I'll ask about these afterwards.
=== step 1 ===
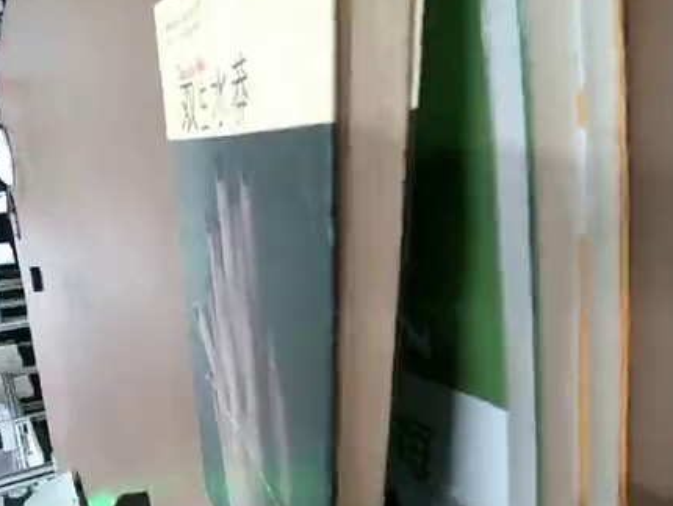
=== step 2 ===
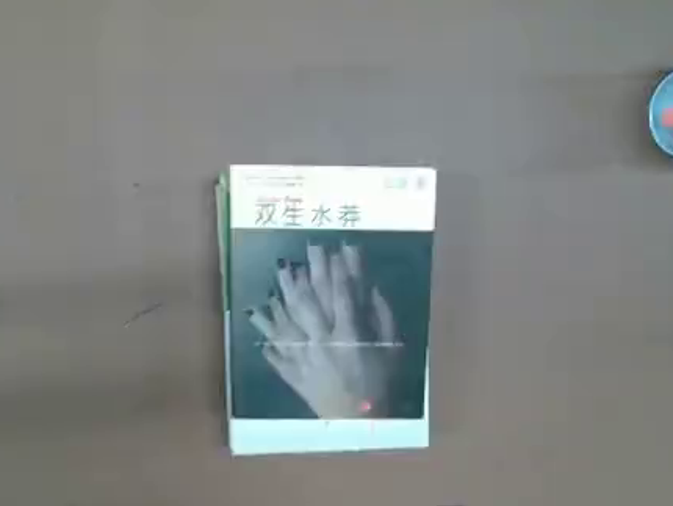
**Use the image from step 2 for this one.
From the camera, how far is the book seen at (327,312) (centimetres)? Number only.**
50.2

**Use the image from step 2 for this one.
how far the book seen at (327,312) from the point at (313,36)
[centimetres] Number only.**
23.9

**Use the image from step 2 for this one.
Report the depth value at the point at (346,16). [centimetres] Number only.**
54.1

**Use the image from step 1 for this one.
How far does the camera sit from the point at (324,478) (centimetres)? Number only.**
11.6

